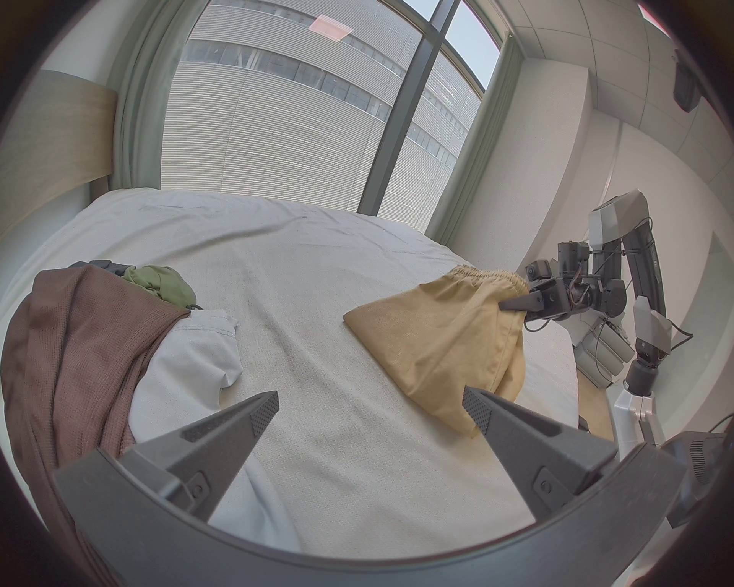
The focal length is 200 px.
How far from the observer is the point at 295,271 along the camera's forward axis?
391 mm

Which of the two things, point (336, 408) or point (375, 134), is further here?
point (375, 134)

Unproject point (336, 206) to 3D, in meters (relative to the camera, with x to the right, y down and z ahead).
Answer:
(-0.214, -0.625, 1.336)

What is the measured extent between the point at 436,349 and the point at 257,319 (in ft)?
0.800

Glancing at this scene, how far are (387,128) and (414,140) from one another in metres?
0.237

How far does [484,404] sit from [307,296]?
312 millimetres

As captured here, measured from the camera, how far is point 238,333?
226 millimetres

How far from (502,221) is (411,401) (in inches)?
82.07

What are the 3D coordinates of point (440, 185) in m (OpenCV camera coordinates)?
(0.688, -1.026, 1.657)

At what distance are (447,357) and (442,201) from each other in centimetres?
183.8

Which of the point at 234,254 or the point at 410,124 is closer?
the point at 234,254

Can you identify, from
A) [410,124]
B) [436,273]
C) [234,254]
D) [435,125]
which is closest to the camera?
[234,254]

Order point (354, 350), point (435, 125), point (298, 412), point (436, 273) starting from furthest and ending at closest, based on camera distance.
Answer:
point (435, 125), point (436, 273), point (354, 350), point (298, 412)

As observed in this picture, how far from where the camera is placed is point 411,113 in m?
1.065

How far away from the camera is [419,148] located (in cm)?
134.2

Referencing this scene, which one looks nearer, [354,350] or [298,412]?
[298,412]

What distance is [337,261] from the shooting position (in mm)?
499

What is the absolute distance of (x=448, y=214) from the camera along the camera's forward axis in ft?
5.721

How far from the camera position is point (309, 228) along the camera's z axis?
0.653m

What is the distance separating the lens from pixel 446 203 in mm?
1660

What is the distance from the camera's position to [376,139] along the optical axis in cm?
120.7

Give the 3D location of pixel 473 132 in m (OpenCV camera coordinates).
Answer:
(0.960, -1.470, 1.343)

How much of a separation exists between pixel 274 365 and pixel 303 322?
86 millimetres
